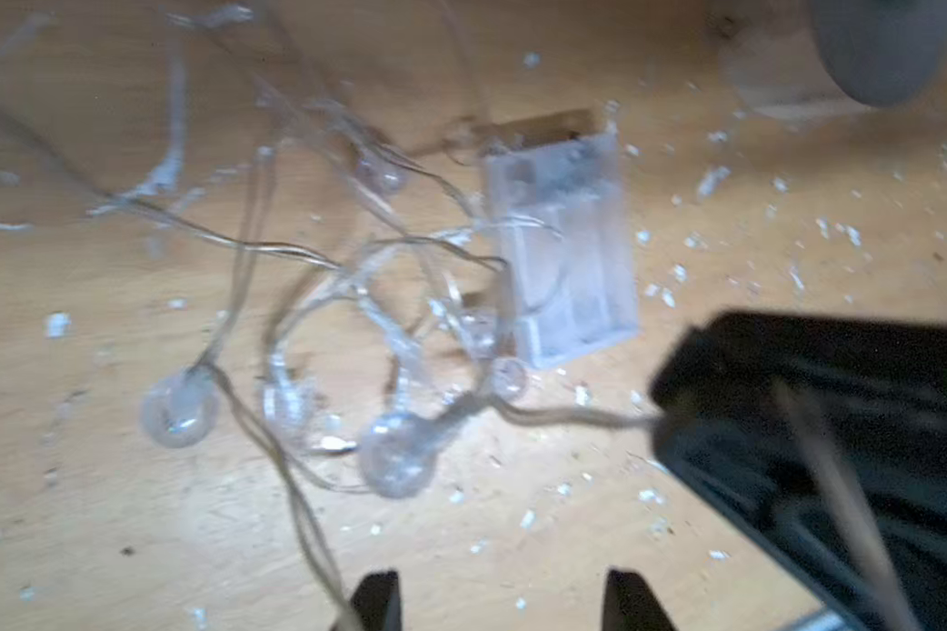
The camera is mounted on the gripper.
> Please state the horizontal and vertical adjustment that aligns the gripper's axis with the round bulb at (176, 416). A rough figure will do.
Go 102 mm to the left and 44 mm down.
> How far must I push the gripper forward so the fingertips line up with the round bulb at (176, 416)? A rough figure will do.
The round bulb at (176, 416): 93 mm.
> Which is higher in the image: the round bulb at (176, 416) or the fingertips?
The round bulb at (176, 416) is higher in the image.
